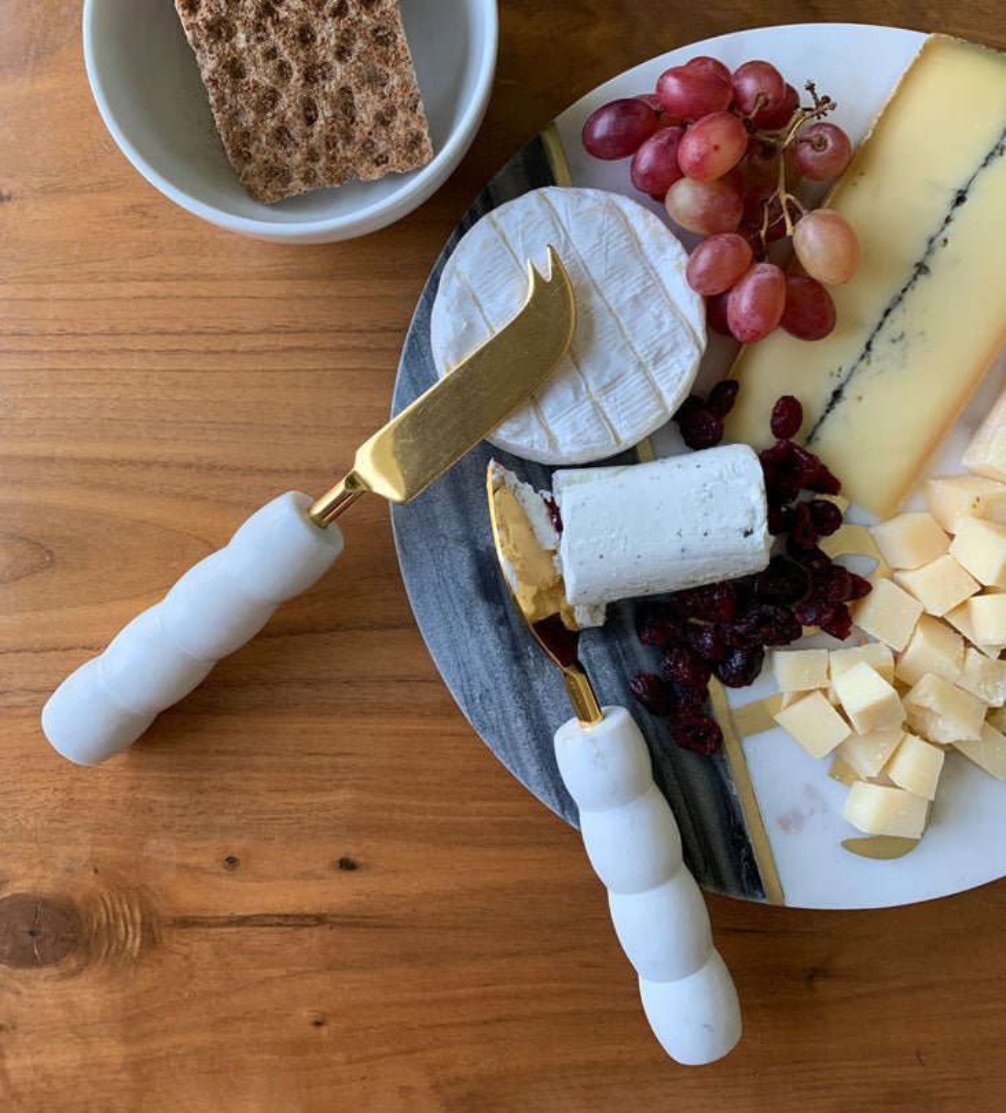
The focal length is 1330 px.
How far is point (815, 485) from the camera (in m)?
0.442
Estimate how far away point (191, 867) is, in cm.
47.2
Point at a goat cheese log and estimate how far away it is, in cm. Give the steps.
Location: (663, 524)
Edge pixels: (561, 546), (764, 502)
Apparent size = √((764 - 561)² + (546 - 502)²) = 208 px
Real size ≈ 6.7 cm
Depth = focal length × real size / apparent size = 1330 × 6.7 / 208 = 42.8 cm
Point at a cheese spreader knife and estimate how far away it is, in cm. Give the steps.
Location: (631, 842)
Edge pixels: (491, 463), (713, 1061)
Apparent size = √((713 - 491)² + (1061 - 463)²) = 638 px
Real size ≈ 20.1 cm
Depth = focal length × real size / apparent size = 1330 × 20.1 / 638 = 41.9 cm
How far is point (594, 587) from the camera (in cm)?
42.9
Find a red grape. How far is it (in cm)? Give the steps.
Location: (756, 302)
Edge pixels: (741, 342), (773, 263)
Apparent size = √((773 - 741)² + (342 - 263)²) = 85 px
Real size ≈ 2.7 cm
Depth = focal length × real size / apparent size = 1330 × 2.7 / 85 = 42.2 cm
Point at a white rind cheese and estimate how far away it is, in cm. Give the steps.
Location: (609, 319)
Edge pixels: (510, 201), (647, 434)
Apparent size = √((647 - 510)² + (434 - 201)²) = 270 px
Real size ≈ 8.9 cm
Depth = focal length × real size / apparent size = 1330 × 8.9 / 270 = 43.8 cm
